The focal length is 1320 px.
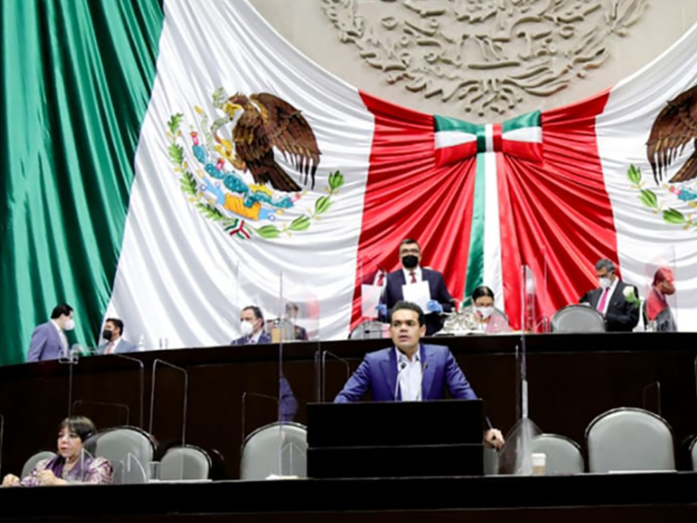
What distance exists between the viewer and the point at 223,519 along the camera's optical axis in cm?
399

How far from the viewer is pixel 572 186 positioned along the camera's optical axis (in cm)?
1052

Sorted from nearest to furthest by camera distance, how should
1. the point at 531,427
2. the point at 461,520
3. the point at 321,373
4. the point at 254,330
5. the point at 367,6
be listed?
the point at 461,520 → the point at 531,427 → the point at 321,373 → the point at 254,330 → the point at 367,6

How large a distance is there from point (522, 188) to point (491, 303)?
1.64 meters

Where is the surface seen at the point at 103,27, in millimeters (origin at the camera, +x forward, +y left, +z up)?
(10553, 1920, 1840)

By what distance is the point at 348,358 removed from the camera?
7.74m

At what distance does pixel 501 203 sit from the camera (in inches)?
415

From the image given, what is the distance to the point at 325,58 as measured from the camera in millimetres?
11044

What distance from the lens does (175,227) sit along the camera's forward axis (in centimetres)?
1044

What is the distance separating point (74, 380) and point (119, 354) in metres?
0.37

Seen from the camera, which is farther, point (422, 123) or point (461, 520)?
point (422, 123)

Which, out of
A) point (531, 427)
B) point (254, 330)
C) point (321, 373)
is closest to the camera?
point (531, 427)

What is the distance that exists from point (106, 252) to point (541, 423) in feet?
13.9

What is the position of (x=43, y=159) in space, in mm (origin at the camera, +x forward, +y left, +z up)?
(10280, 2319, 782)

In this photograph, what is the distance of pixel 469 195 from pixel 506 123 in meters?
0.69

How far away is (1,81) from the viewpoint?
1036cm

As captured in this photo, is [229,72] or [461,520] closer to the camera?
[461,520]

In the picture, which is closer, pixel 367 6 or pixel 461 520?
pixel 461 520

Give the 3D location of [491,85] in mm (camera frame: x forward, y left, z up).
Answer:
(10936, -1187, 1464)

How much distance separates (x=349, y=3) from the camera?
436 inches

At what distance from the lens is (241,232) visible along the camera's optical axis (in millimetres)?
10622

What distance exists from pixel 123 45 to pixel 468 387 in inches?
229

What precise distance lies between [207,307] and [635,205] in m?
3.48
